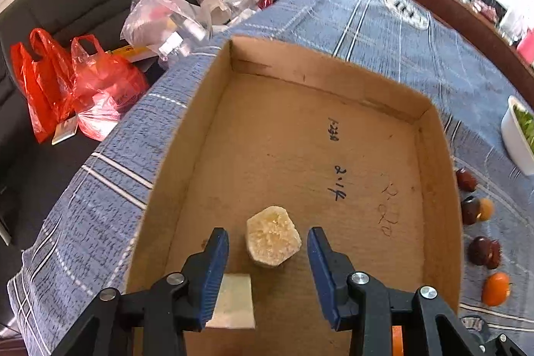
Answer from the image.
| width of the pale peeled fruit chunk @ (273, 238) | 1.1 in |
| distance between the pale peeled fruit chunk @ (273, 238) and the shallow cardboard tray @ (277, 117) | 4.0 in |
